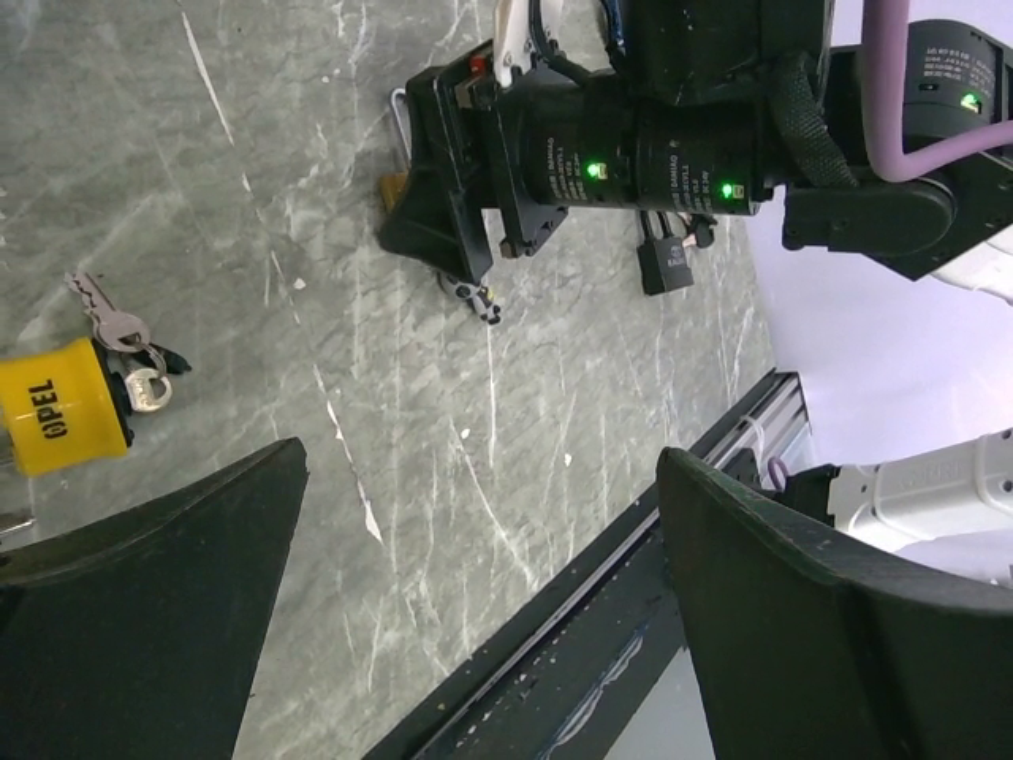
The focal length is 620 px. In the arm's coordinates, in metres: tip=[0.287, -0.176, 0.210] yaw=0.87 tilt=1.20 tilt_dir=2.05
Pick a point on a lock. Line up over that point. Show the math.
Lock: at (65, 407)
Where the gripper would land: (195, 465)
Offset right in the image ≈ -0.057 m
Offset up in the image ≈ 0.020 m
Image right, in the arm's axes = (cos(yaw), sin(yaw)) = (cos(0.87), sin(0.87)) = (0.645, 0.764)
Image up, in the arm's axes = (-sin(yaw), cos(yaw)) = (-0.764, 0.645)
Move = offset right * image right + offset up * image up = -0.057 * (0.645, 0.764) + 0.020 * (-0.764, 0.645) = (-0.052, -0.031) m
Goal = tip + move = (0.287, -0.176) + (-0.052, -0.031) = (0.235, -0.207) m
Length of the move = sqrt((-0.052)^2 + (-0.031)^2) = 0.061 m
Lined up already (within 0.02 m)? 0.061 >= 0.02, so no
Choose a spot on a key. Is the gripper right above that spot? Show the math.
Key: at (121, 331)
Where the gripper would land: (195, 465)
Offset right in the image ≈ -0.042 m
Offset up in the image ≈ 0.052 m
Image right, in the arm's axes = (cos(yaw), sin(yaw)) = (cos(0.87), sin(0.87)) = (0.645, 0.764)
Image up, in the arm's axes = (-sin(yaw), cos(yaw)) = (-0.764, 0.645)
Move = offset right * image right + offset up * image up = -0.042 * (0.645, 0.764) + 0.052 * (-0.764, 0.645) = (-0.067, 0.001) m
Goal = tip + move = (0.287, -0.176) + (-0.067, 0.001) = (0.220, -0.175) m
Length of the move = sqrt((-0.067)^2 + 0.001^2) = 0.067 m
Lined up (within 0.02 m)? 0.067 >= 0.02, so no
